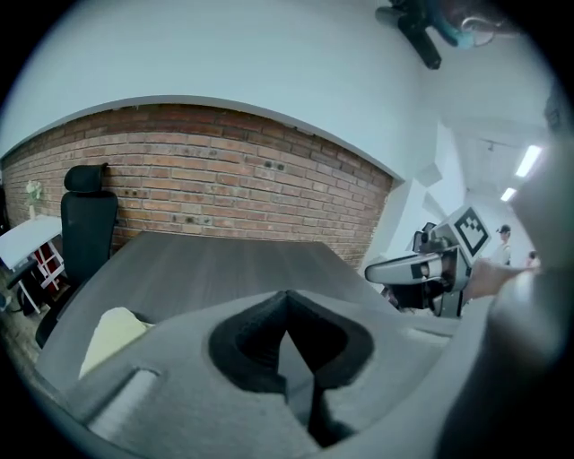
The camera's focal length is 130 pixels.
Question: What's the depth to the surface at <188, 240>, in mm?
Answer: About 618 mm from the camera.

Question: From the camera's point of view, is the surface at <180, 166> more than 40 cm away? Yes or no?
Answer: Yes

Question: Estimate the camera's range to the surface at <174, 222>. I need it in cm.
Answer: 62.2 cm from the camera.

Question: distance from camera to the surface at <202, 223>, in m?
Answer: 0.680 m, roughly.

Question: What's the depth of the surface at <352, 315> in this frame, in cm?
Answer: I'd say 6.3 cm.

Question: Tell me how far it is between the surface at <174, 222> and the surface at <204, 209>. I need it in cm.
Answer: 19.3 cm

